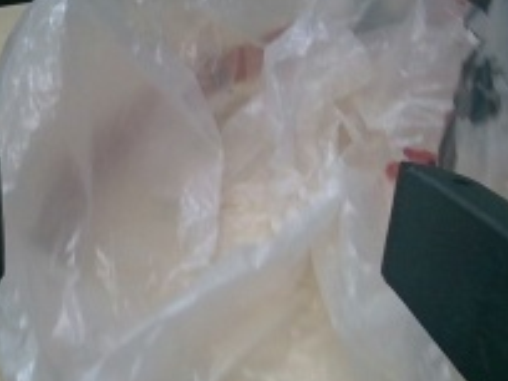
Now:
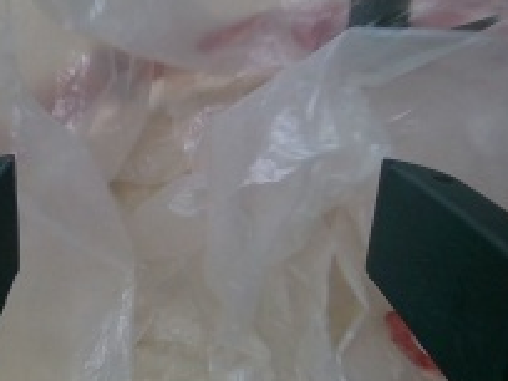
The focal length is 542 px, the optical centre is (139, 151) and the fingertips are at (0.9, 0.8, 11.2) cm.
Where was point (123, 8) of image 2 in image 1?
[217, 0]
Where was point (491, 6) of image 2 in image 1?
out of view
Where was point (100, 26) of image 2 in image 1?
[205, 9]
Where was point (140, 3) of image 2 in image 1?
out of view
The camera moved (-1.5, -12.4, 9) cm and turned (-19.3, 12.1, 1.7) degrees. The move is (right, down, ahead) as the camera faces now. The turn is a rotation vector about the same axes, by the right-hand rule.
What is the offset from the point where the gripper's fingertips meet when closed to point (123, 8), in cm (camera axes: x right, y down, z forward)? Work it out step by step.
In image 1: (217, 0)
Lens distortion: small
With the camera's turn undone = (217, 0) rotated by (19.3, -12.1, -1.7) degrees = (96, -226)
Shift in y = -226 − 8 = -234 px
Pixels from centre = -226 − 151 = -377 px
Depth = (focal length × move down − pixels from centre × move ahead) ÷ shift = (542 × (-12.4) − (-377) × 9) ÷ (-234) = (-6720.8 − (-3393)) ÷ (-234) = -3327.8 ÷ (-234) = 14.2 cm
Right of the camera = (x − centre x) × depth ÷ focal length = (123 − 139) × 14.2 ÷ 542 = -0.4 cm
Down from the camera = (y − centre y) × depth ÷ focal length = (8 − 151) × 14.2 ÷ 542 = -3.7 cm
From the fingertips = (right, down, depth) − fingertips = (-0.4, -3.7, 14.2) − (0.9, 0.8, 11.2) = (-1.3, -4.5, 3.0) cm
Would the fingertips close on that exact spot? no
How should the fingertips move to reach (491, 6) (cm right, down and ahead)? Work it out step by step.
In image 1: out of view, so can't triangulate
Depth ≈ 14.0 cm
Right of the camera = (x − centre x) × depth ÷ focal length = (491 − 139) × 14.0 ÷ 542 = 9.1 cm
Down from the camera = (y − centre y) × depth ÷ focal length = (6 − 151) × 14.0 ÷ 542 = -3.7 cm
From the fingertips = (right, down, depth) − fingertips = (9.1, -3.7, 14.0) − (0.9, 0.8, 11.2) = (8.2, -4.5, 2.8) cm
Would the fingertips close on that exact spot? no
